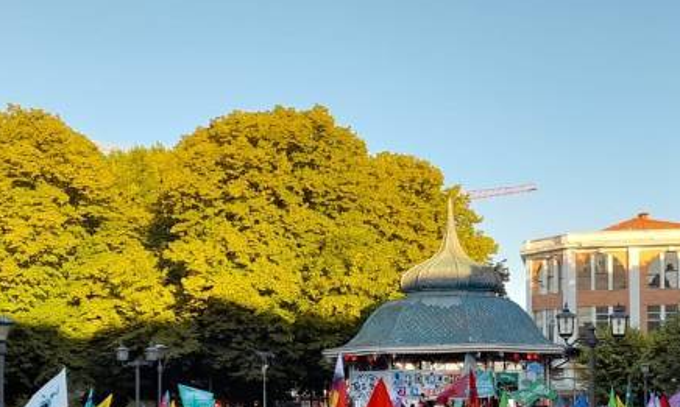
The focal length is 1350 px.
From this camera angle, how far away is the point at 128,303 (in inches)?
2303

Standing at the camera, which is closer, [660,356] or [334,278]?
[334,278]

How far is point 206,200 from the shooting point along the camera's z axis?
6094 cm

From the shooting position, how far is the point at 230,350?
191ft

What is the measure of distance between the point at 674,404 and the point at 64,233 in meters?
31.4

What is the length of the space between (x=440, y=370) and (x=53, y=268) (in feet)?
57.8

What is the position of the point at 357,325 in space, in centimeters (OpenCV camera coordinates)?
(81, 547, 6057)

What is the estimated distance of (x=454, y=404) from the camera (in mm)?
49138

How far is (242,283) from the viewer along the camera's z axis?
195 feet

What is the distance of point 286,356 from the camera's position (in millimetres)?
58845

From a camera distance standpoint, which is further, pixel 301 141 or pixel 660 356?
pixel 660 356

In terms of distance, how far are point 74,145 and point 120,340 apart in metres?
8.45

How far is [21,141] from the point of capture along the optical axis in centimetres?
5619

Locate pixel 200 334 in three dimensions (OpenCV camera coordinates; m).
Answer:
(-6.03, 5.68, 58.76)

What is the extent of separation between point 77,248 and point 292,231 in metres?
9.52

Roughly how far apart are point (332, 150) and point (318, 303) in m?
7.05

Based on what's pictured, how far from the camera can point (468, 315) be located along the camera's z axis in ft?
161

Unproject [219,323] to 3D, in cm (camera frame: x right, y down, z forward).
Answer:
(-522, 521, 5872)

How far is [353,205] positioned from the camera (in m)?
61.6

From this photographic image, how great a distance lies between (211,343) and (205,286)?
258cm

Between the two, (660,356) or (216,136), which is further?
(660,356)
